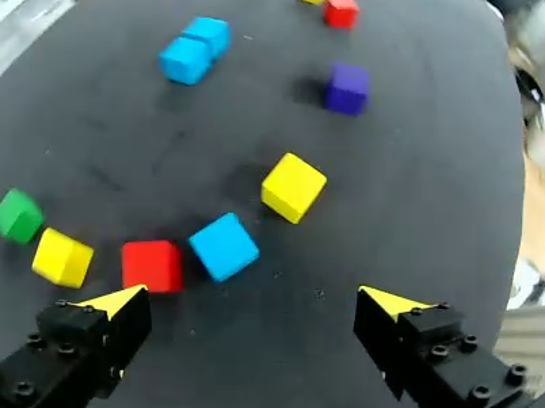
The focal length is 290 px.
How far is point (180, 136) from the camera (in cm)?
22.6
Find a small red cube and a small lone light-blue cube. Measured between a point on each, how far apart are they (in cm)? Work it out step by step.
Small red cube: at (152, 264), depth ≈ 15.9 cm
Small lone light-blue cube: at (223, 244), depth ≈ 16.3 cm
Offset across the image ≈ 4.4 cm
Depth offset = 16.3 − 15.9 = 0.4 cm
Total distance = √(offset across the image² + depth offset²) = √(4.4² + 0.4²) = 4.4 cm
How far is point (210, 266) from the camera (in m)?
0.158
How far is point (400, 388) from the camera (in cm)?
5.8
